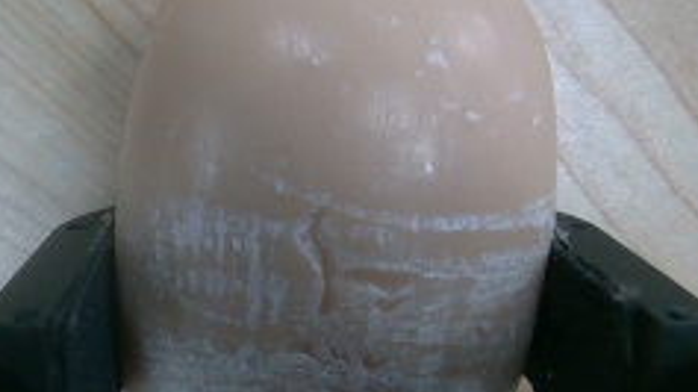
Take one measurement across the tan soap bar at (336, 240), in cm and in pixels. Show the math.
True size ≈ 5.1 cm
Edges: (119, 240), (549, 240)
Apparent size = 549 - 119 = 430 px
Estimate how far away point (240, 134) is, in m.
0.064
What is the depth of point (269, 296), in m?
0.068
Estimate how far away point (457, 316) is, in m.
0.071
